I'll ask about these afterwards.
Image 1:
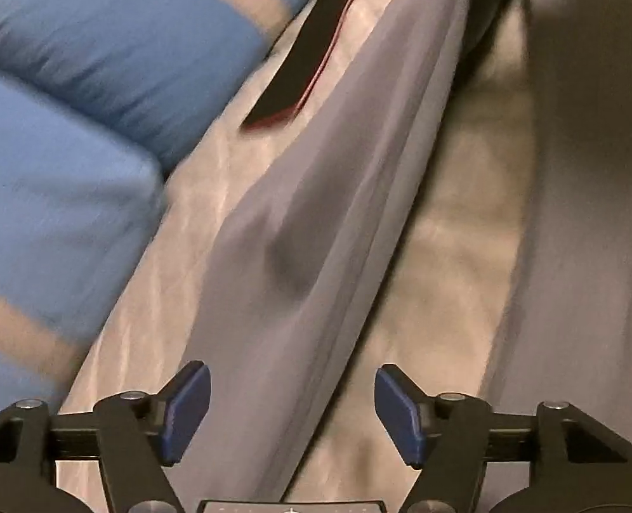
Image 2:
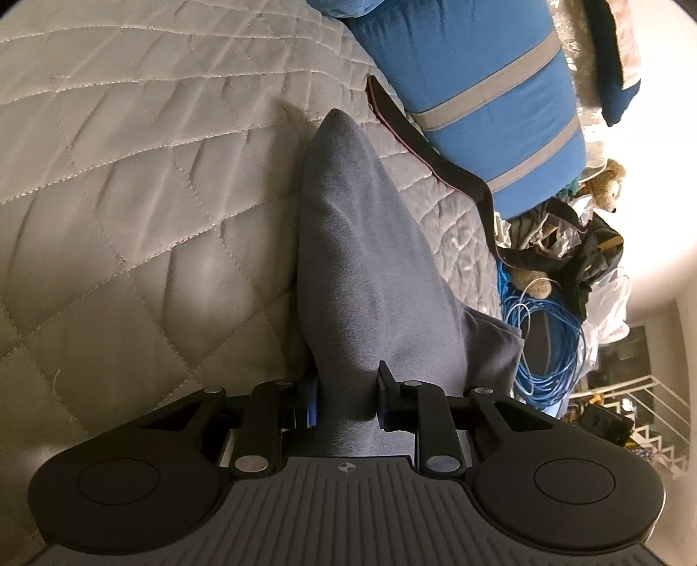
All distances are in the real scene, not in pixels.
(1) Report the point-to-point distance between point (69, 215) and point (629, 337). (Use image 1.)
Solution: Estimated: 15 in.
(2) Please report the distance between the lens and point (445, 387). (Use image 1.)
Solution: The depth is 7 in.
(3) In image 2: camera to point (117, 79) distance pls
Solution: Around 4 in.
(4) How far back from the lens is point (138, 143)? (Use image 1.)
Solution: Its depth is about 16 in.
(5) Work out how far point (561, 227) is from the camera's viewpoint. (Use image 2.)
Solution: Around 27 in.
